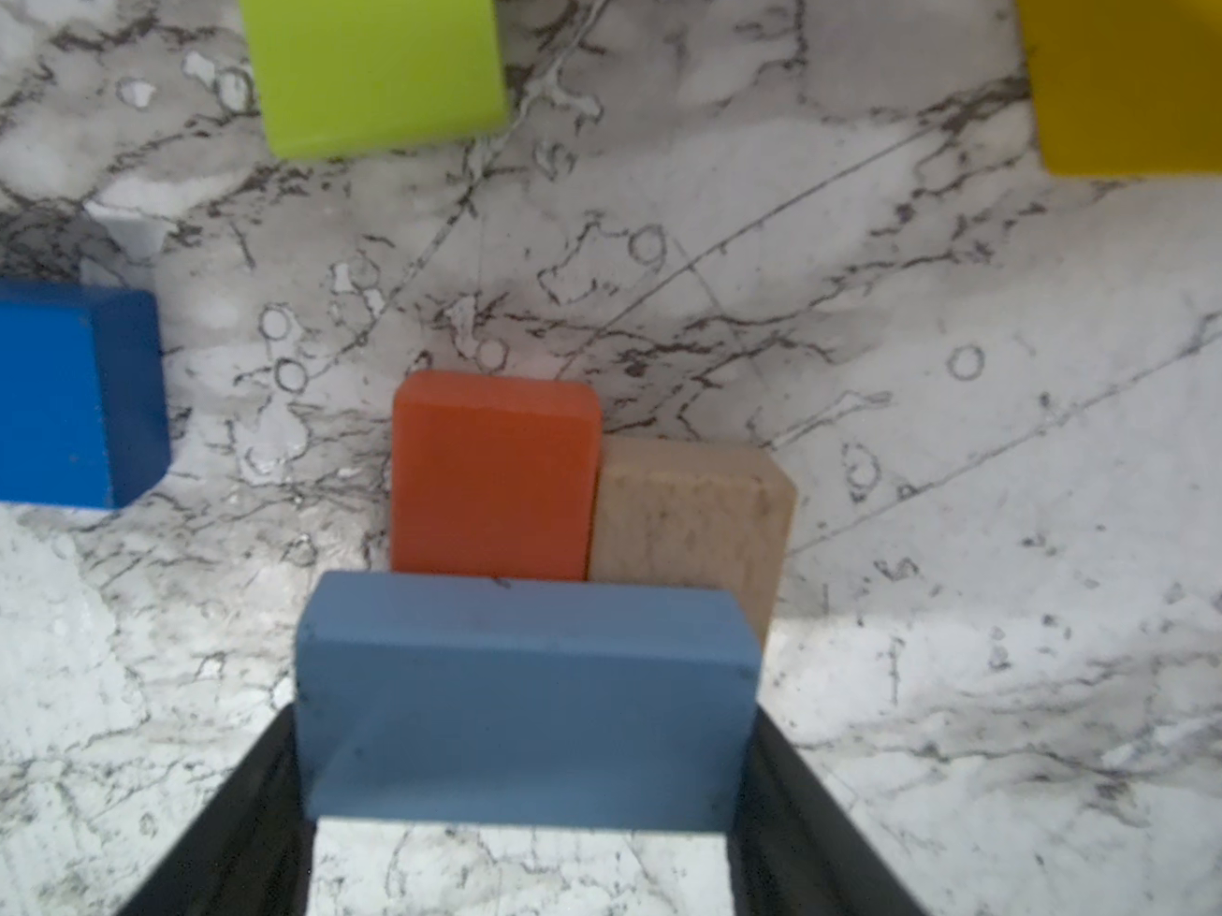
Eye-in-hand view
Operator: If you index the photo as a matrix with rows counted from the top, does the orange brick at pixel (498, 443) sit in an earlier row than the light blue brick at pixel (491, 701)?
Robot: Yes
Operator: Suppose a hand passes sideways just in front of the lens, blocking the light blue brick at pixel (491, 701) earlier than the tan cube at pixel (691, 502). From which side, right or left, did it enter?
Robot: Left
Operator: Starting at the orange brick at pixel (498, 443) in the picture, which direction, left or right, leads horizontally to the tan cube at pixel (691, 502)?
Robot: Right
Operator: If detections are sorted by top-left-origin y in ascending order, which comes first, the tan cube at pixel (691, 502) or the light blue brick at pixel (491, 701)?
Robot: The tan cube
